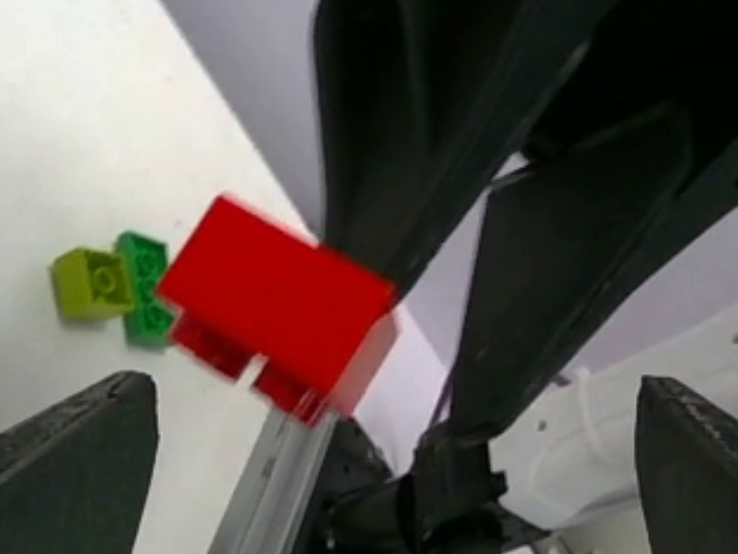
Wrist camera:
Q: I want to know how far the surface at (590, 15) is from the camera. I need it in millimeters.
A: 162 mm
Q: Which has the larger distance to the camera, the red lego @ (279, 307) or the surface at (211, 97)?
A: the surface at (211, 97)
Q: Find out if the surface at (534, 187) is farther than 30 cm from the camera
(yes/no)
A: no
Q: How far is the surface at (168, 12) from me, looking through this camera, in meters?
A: 0.747 m
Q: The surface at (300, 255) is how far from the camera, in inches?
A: 5.7 in
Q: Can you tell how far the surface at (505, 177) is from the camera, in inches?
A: 8.7 in
